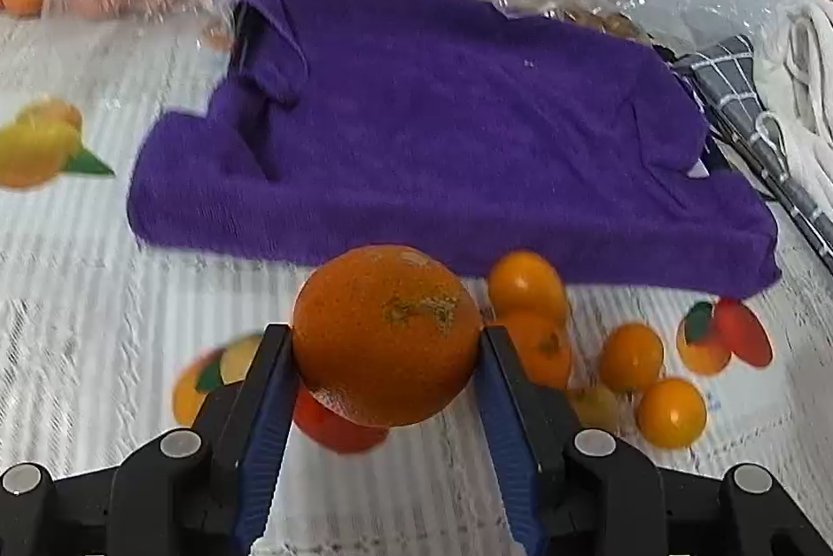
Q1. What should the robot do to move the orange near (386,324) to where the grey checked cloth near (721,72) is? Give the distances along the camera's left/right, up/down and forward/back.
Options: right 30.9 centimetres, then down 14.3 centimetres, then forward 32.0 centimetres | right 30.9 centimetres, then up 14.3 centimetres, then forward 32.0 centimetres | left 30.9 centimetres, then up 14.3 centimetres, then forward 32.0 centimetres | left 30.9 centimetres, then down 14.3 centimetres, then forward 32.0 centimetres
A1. right 30.9 centimetres, then up 14.3 centimetres, then forward 32.0 centimetres

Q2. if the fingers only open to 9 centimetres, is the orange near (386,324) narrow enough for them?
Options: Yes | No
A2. Yes

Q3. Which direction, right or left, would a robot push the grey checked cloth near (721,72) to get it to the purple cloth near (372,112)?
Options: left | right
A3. left

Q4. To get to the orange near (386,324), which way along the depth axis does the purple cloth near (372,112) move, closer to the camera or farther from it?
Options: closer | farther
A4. closer

